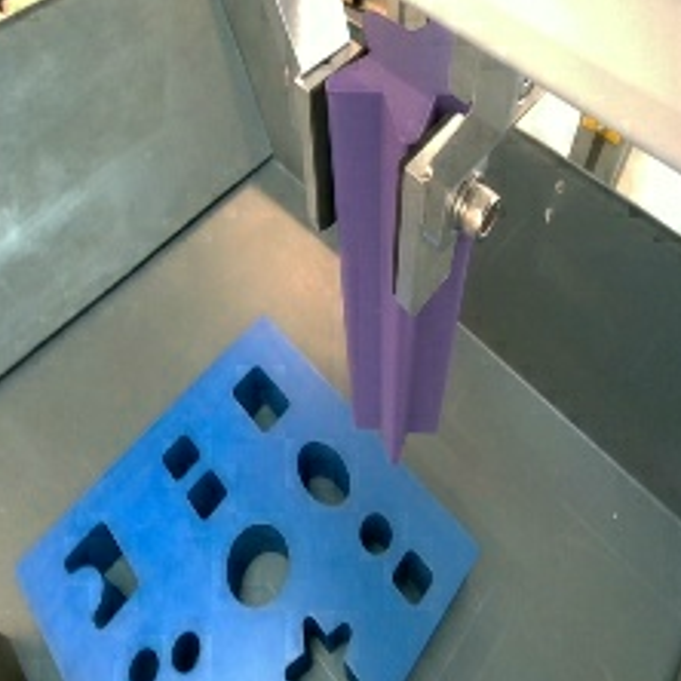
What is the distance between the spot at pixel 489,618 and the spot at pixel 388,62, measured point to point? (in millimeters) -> Somewhere around 324 mm.
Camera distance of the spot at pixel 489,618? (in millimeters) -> Somewhere near 353 mm.
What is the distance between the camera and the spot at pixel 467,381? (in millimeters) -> Close to 443 mm.
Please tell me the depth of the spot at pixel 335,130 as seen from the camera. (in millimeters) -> Around 132 mm.
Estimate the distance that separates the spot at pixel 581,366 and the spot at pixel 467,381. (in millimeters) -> Best guess: 99 mm.
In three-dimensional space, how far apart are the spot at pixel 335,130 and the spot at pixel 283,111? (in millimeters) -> They're about 426 mm apart.
